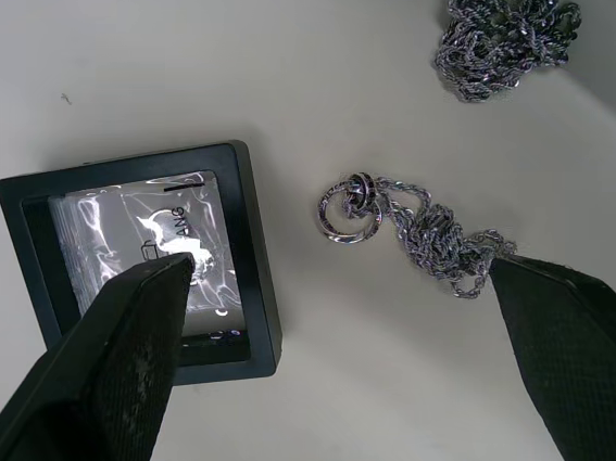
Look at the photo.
> Depth to point 566,449, please. Answer in millimeters. Just the number.
73
> How far into the scene is point 317,43, counting from the camera? Answer in millimeters. Just the number.
122
> Point 397,27 and point 329,440: which is further from the camera?
point 329,440
> How far from point 260,180 is point 329,440? Answer in millimeters. Just the number.
94
